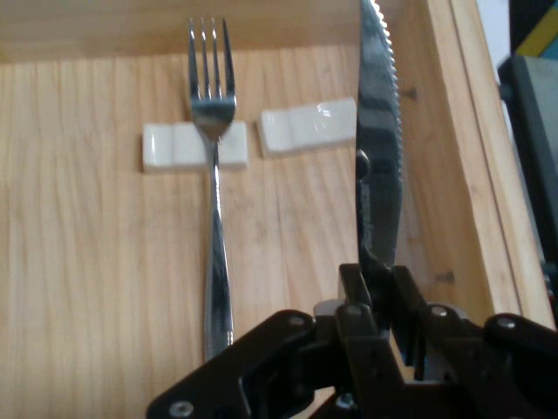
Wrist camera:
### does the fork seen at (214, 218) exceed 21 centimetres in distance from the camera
yep

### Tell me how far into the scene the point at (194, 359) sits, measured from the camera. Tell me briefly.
34.6 centimetres from the camera.

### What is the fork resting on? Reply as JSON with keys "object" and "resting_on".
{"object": "fork", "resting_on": "white cutlery rest"}

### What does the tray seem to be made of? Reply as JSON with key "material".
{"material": "wood"}

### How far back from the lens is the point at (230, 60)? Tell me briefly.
Maybe 37.9 centimetres.

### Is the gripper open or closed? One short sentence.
The gripper is closed on a knife.

